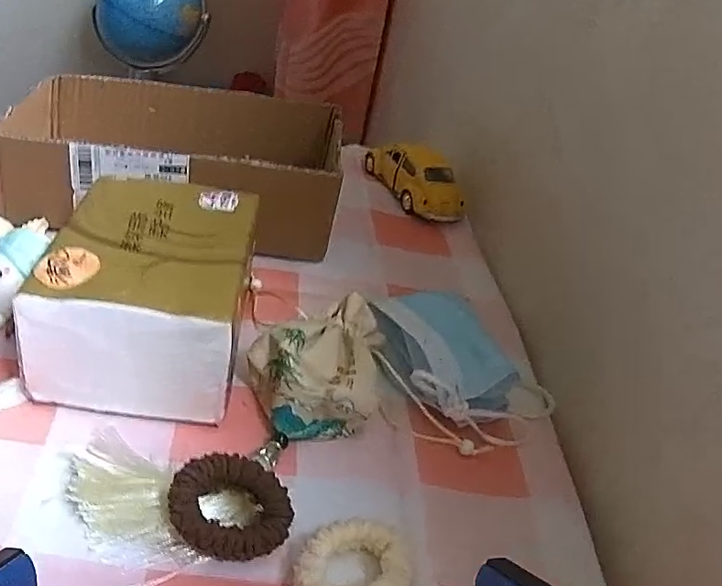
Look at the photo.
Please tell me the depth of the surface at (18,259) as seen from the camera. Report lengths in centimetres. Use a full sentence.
The distance between the lens and the surface at (18,259) is 31.7 cm.
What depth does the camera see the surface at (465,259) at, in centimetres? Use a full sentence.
Relative to the camera, the surface at (465,259) sits at a depth of 50.0 cm.
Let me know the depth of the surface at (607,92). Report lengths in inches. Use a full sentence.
The camera sees the surface at (607,92) at a depth of 14.2 in.
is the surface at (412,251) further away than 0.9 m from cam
No
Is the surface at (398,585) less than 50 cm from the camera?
Yes
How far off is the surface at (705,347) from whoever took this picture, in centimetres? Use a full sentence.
From where the picture was taken, the surface at (705,347) is about 25.6 cm away.
